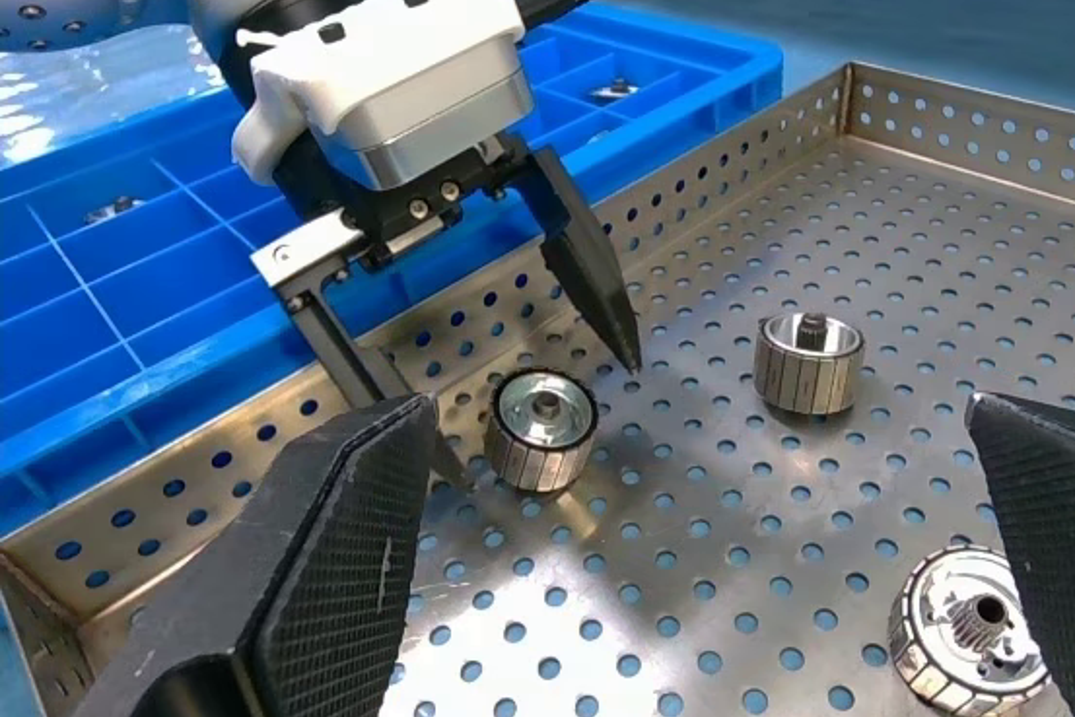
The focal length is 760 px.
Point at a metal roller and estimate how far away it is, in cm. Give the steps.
Position in the image: (809, 356)
Edges: (754, 354), (858, 371)
Apparent size = sqrt((858 - 754)^2 + (371 - 354)^2) = 105 px
Physical size: about 3.4 cm
Distance from the camera = focal length * physical size / apparent size = 760 * 3.4 / 105 = 24.6 cm
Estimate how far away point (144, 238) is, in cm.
35.2
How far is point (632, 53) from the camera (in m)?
0.436
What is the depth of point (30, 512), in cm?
20.3
